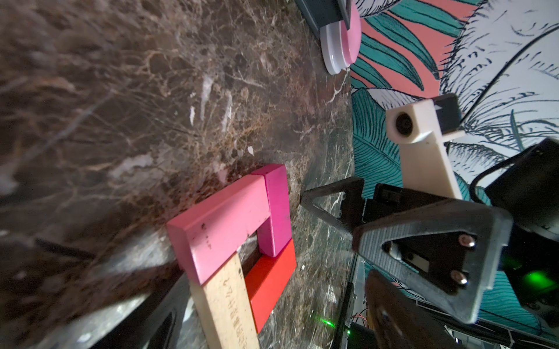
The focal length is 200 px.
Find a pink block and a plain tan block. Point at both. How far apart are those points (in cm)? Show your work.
Pink block: pixel (212, 228), depth ≈ 9.4 cm
Plain tan block: pixel (222, 303), depth ≈ 10.2 cm
Difference in the image plane ≈ 3.9 cm
Depth difference = 10.2 - 9.4 = 0.8 cm
Straight-line distance = √(difference in the image plane² + depth difference²) = √(3.9² + 0.8²) = 4.0 cm
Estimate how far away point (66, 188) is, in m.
0.063
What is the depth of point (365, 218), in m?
0.228
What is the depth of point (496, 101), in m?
0.376
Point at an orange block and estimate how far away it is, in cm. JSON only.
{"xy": [266, 279], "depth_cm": 13.5}
